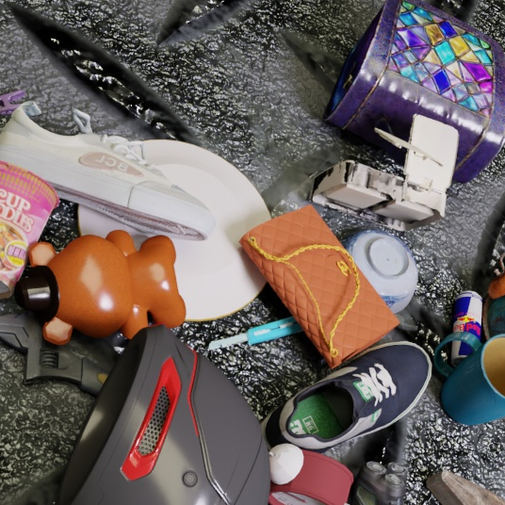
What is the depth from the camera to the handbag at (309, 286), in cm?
95.7
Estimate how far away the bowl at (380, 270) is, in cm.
102.8
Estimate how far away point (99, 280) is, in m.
0.80
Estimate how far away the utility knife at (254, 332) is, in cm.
94.9
